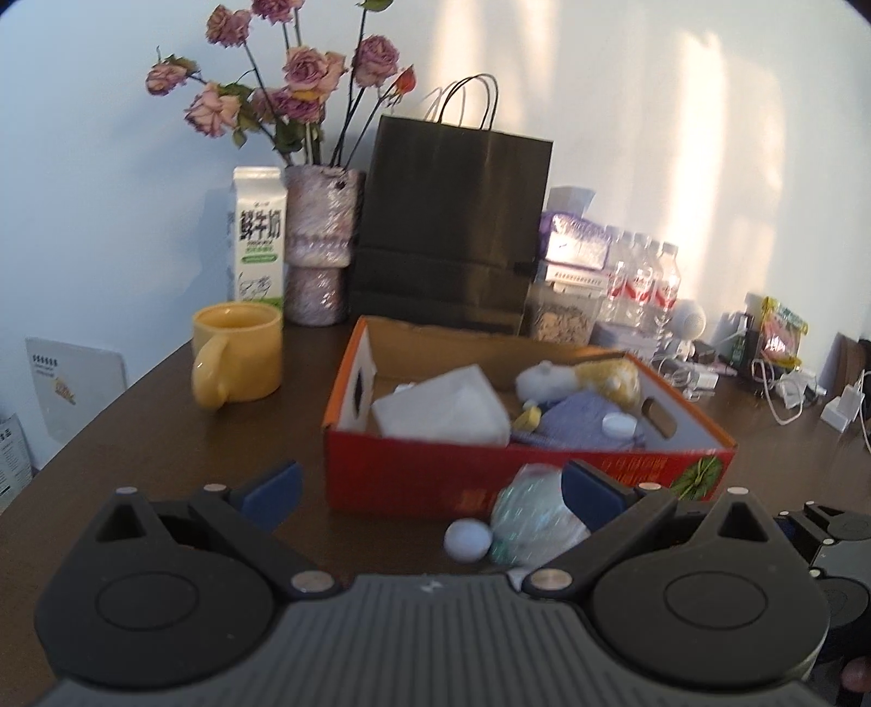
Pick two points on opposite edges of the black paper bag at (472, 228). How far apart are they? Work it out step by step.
Physical span ≈ 25.1 cm
Edges: (362, 212), (537, 239)
Span in pixels = √((537 - 362)² + (239 - 212)²) = 177 px
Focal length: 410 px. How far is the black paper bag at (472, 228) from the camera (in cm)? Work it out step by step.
Depth = focal length · physical span / span in pixels = 410 · 25.1 / 177 = 58.1 cm
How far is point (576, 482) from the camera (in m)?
0.124
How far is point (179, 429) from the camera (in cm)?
30.9
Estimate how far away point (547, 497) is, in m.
0.220
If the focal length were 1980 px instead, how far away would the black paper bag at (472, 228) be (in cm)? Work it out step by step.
Depth = focal length · physical span / span in pixels = 1980 · 25.1 / 177 = 280.8 cm
